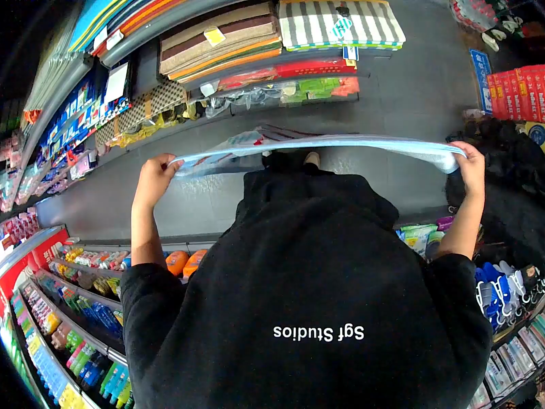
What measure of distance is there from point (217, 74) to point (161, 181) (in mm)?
526

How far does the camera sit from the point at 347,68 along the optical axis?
25.37 inches

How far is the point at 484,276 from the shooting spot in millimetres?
536

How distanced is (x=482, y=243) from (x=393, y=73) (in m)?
1.392

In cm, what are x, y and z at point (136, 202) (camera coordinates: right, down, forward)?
(-25.9, -0.6, 33.8)

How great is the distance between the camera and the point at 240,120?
117.5cm

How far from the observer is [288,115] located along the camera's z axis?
3.740ft

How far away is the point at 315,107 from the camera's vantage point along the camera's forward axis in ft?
3.575

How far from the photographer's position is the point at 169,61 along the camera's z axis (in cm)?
43.3

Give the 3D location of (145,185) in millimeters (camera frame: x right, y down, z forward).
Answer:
(-241, -37, 343)

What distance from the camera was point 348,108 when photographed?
109.5 centimetres

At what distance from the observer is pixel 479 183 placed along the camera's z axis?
26.7cm

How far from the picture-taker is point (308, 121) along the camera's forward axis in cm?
120.0

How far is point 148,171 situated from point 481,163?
674mm

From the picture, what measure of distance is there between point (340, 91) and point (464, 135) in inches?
43.85

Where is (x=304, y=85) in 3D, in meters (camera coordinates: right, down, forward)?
(0.139, -0.572, 0.876)

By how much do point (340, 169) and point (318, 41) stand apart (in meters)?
0.887
